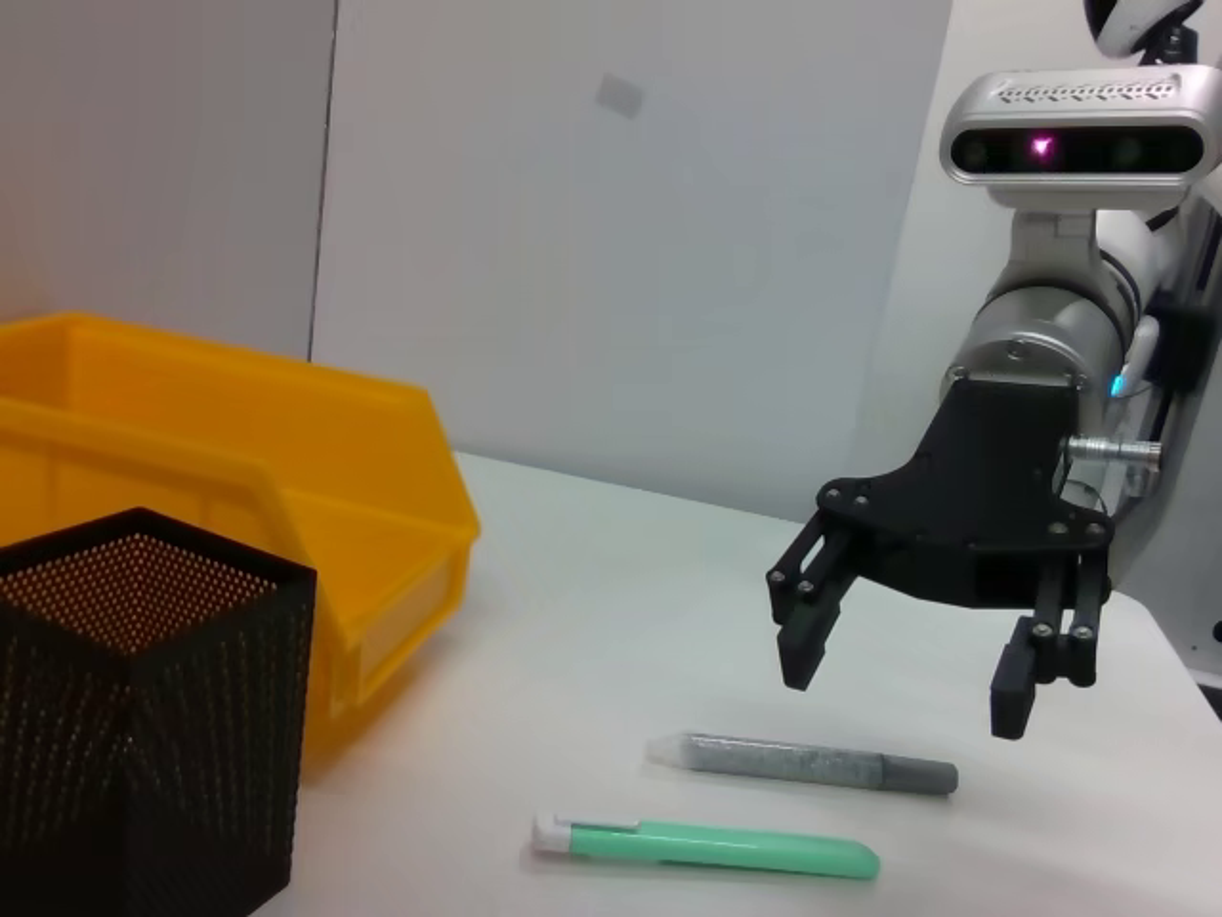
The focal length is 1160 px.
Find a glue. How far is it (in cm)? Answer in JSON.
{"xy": [804, 761], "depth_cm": 48.1}
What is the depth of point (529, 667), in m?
0.55
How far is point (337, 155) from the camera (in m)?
0.81
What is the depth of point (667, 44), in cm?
76.8
